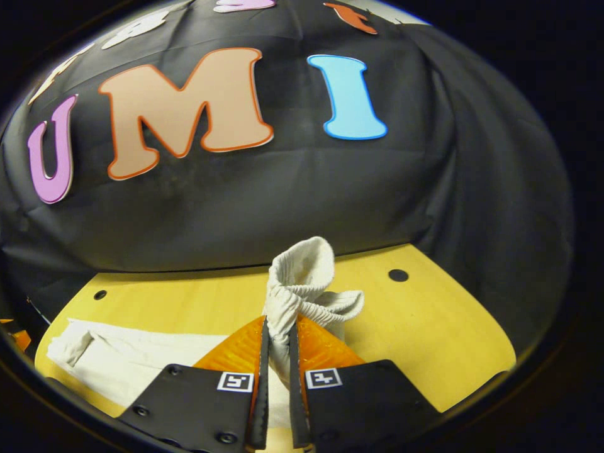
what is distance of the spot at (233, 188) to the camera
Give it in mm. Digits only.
352

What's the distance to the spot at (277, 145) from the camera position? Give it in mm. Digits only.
342

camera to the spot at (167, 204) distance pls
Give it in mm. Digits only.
327

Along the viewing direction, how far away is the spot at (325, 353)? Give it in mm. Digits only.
76

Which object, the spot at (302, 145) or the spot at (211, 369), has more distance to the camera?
spot at (302, 145)

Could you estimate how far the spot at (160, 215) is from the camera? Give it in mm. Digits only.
331

